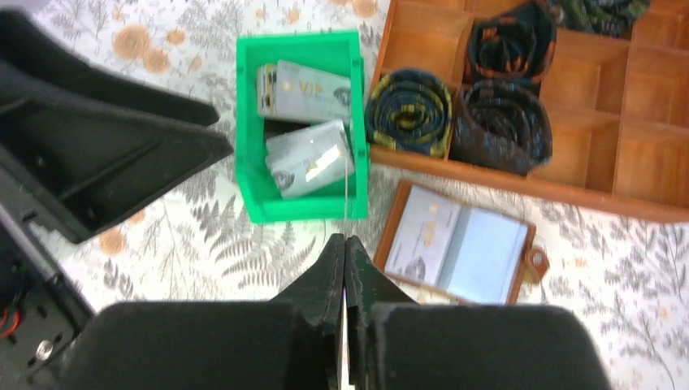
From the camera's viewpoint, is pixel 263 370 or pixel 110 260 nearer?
pixel 263 370

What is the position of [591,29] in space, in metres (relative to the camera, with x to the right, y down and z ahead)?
(0.246, -0.171, 0.351)

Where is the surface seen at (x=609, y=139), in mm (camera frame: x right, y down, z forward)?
(268, -61, 356)

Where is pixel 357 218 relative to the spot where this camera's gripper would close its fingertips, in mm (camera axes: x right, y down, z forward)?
(10, 1, 207)

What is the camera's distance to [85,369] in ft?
0.099

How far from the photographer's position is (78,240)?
0.163 meters

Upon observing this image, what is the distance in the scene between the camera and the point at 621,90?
0.353 meters

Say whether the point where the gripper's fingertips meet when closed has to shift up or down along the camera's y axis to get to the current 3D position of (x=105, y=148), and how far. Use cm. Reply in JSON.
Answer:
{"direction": "up", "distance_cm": 4.2}

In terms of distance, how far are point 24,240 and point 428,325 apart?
1.706 ft

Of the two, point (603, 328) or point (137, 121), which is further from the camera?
point (603, 328)

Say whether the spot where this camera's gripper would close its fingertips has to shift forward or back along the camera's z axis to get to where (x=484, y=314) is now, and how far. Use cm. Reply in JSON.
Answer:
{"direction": "back", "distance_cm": 11.6}

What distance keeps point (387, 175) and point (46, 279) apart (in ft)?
1.296

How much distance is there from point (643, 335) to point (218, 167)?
1.619 ft

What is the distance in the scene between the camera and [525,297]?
37.3 cm

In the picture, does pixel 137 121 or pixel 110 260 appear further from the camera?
pixel 110 260

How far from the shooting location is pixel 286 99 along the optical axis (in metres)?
0.357

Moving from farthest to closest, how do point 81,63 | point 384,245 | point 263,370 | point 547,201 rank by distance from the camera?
1. point 547,201
2. point 384,245
3. point 81,63
4. point 263,370

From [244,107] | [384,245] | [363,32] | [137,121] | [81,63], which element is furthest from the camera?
[363,32]

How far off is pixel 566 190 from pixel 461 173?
0.335 ft

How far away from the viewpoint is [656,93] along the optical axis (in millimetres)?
386

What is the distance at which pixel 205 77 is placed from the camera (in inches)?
16.44

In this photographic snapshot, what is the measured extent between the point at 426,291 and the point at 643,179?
264 millimetres

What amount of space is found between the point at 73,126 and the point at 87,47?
370mm

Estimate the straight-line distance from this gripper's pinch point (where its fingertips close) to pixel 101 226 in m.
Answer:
0.119

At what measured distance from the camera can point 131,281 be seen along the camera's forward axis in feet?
1.264

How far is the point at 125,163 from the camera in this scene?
17.1cm

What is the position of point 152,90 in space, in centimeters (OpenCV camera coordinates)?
(-12.6, -7.0, 22.4)
